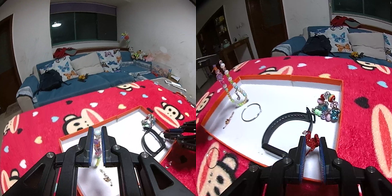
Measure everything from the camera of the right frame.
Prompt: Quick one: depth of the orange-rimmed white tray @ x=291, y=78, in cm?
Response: 25.2 cm.

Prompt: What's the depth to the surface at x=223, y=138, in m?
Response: Somewhere near 0.186 m.

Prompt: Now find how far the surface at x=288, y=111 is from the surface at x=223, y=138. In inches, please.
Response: About 6.1 in.

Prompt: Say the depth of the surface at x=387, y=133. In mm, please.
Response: It's about 126 mm away.

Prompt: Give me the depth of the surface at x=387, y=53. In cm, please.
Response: It's roughly 105.3 cm from the lens.

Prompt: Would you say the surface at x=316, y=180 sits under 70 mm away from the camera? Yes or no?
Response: No

